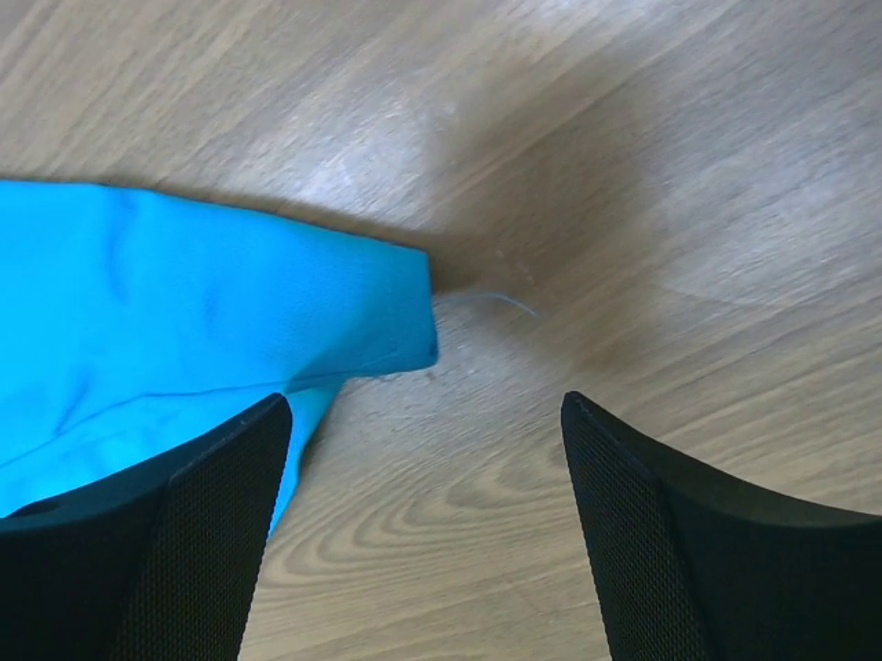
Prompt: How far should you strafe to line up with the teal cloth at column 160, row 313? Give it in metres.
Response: Left by 0.090 m.

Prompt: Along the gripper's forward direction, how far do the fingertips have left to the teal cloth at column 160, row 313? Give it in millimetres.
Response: 42 mm.

